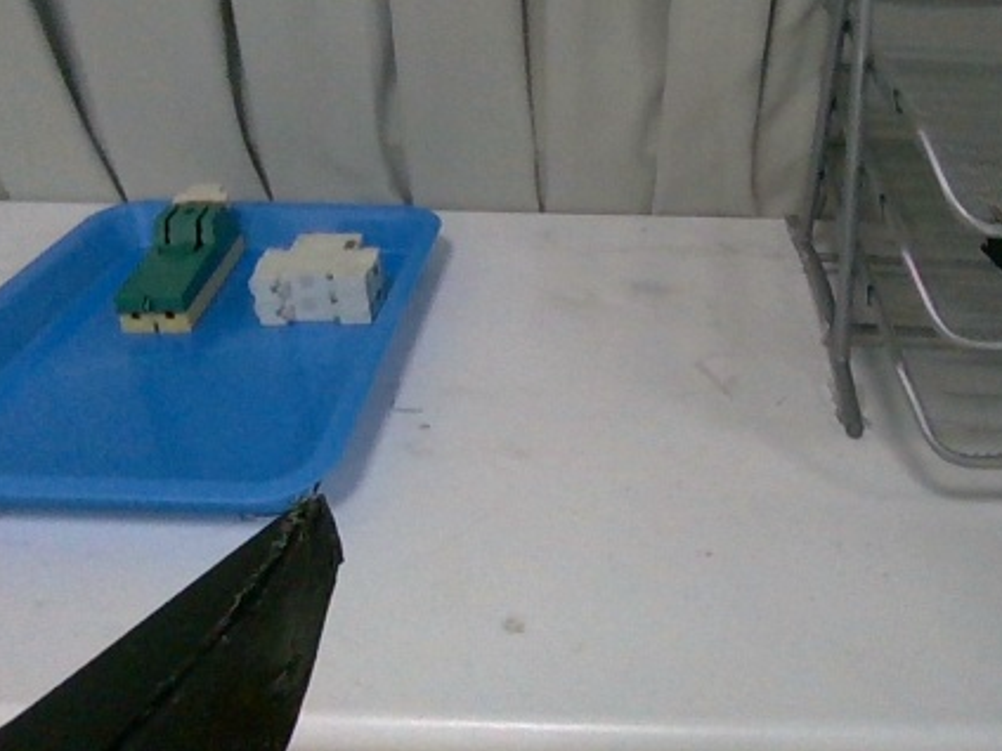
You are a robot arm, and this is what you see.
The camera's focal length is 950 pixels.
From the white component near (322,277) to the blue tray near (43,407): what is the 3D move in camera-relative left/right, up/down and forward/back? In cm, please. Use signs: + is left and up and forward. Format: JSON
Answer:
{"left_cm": 14.7, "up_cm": -7.7, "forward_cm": -5.0}
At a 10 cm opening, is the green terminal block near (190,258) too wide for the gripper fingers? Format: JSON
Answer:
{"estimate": false}
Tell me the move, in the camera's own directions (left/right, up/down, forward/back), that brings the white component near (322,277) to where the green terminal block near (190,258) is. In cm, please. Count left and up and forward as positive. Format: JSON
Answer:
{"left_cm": 9.8, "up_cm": 1.4, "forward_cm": 3.2}
